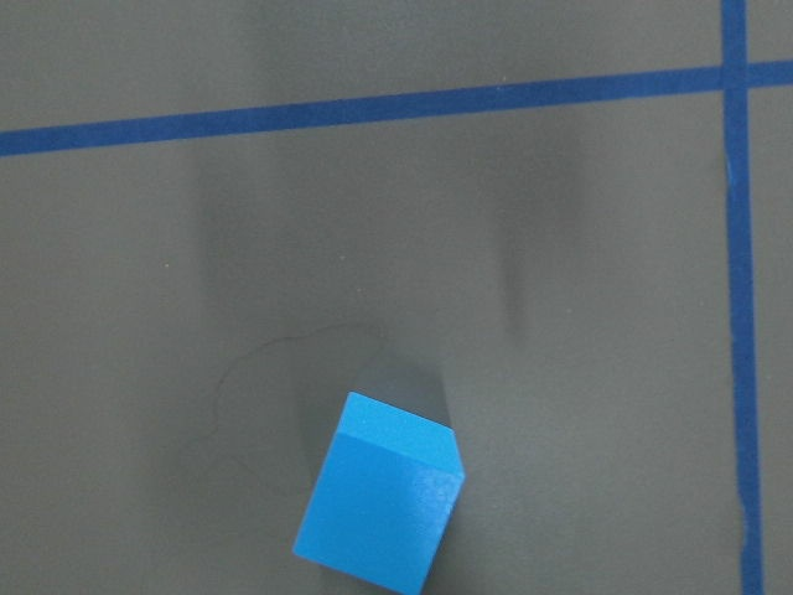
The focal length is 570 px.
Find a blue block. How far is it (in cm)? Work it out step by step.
Pixel: (392, 476)
Endpoints: (321, 472), (448, 519)
Size in the image = √((448 - 321)² + (519 - 472)²) = 135 px
Actual size ≈ 4.8 cm
Depth = focal length · actual size / size in the image = 570 · 4.8 / 135 = 20.3 cm
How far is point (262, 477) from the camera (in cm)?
25.9
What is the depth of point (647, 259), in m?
0.244
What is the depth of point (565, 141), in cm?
23.9
